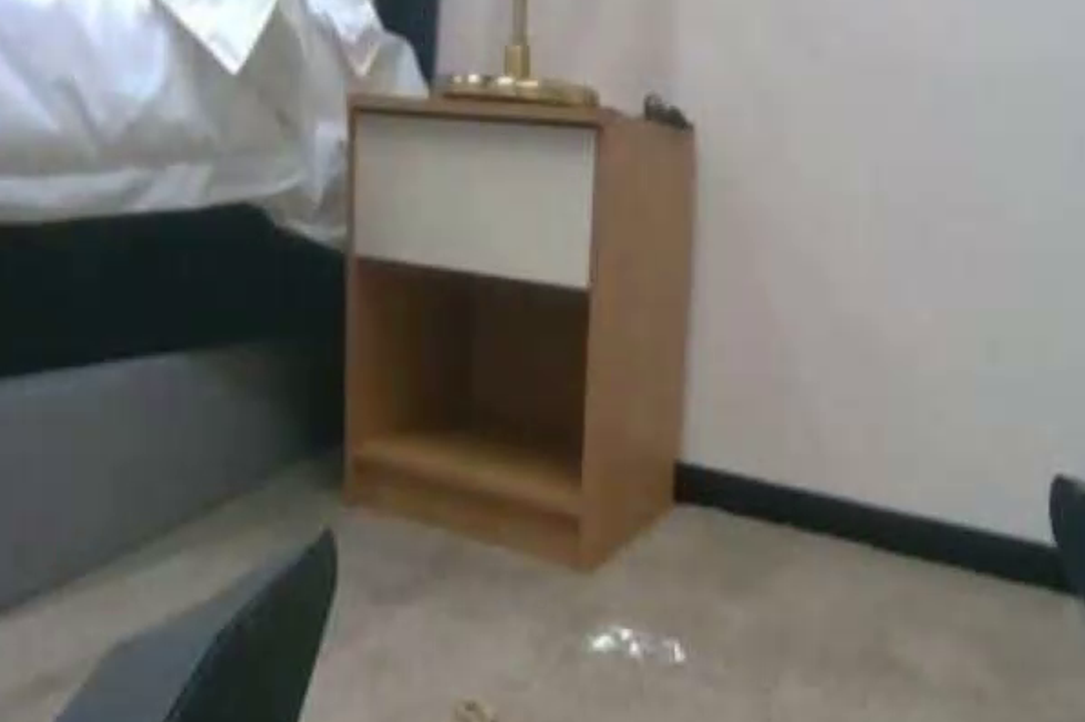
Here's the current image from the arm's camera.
The span of the wooden nightstand from edge to edge is 50 cm.
